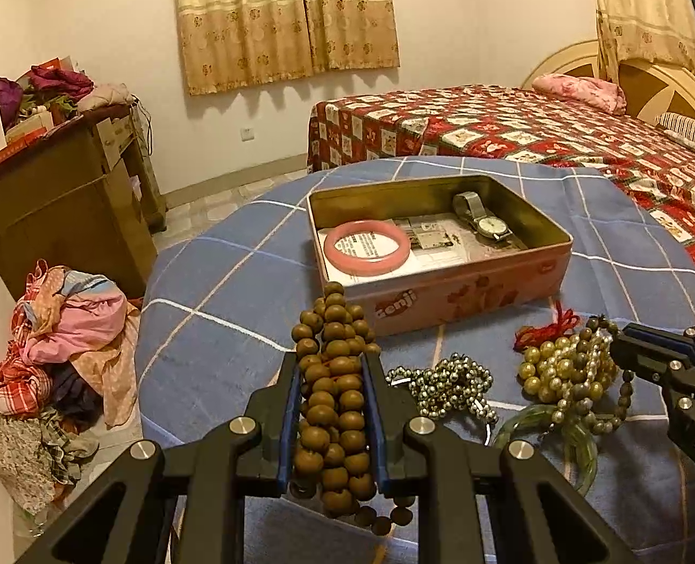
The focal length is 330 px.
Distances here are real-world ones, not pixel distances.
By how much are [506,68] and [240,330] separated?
308.0cm

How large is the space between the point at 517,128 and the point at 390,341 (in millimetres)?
720

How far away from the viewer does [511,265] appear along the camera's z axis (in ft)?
0.696

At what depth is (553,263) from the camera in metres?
0.220

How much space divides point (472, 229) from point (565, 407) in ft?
0.740

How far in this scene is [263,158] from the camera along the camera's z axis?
85.99 inches

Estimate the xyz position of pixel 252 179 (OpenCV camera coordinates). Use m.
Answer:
(-0.666, -0.723, 2.198)

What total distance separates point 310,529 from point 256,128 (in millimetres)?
2320

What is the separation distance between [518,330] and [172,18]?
231.7 cm

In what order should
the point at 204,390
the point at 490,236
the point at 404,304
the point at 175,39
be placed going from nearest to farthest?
the point at 204,390
the point at 404,304
the point at 490,236
the point at 175,39

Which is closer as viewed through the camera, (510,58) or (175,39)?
(175,39)

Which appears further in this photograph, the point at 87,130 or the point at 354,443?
the point at 87,130

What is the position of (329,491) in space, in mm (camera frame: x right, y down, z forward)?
(-4, 56, 76)

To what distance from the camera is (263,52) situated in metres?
1.685

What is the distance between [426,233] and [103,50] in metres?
2.250

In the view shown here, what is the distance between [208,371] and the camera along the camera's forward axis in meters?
0.196

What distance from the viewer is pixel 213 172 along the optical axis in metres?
2.072

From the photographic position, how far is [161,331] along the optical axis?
22.5 centimetres

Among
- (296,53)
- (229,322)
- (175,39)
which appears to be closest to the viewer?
(229,322)

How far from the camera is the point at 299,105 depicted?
2067 millimetres

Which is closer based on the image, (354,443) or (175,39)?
(354,443)

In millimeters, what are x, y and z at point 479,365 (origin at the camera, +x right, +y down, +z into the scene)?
(81, 51, 187)

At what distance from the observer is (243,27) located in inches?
60.20
